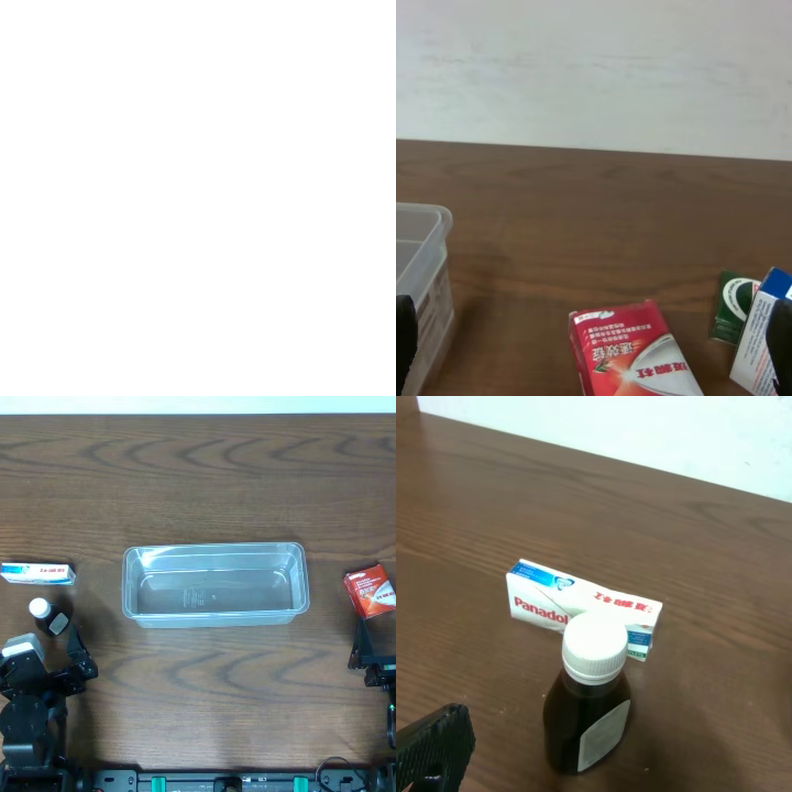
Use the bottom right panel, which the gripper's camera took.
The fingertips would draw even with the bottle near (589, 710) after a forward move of 63 millimeters.
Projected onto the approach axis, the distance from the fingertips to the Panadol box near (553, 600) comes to 176 millimeters.
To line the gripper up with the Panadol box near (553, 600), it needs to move 61 millimeters left.
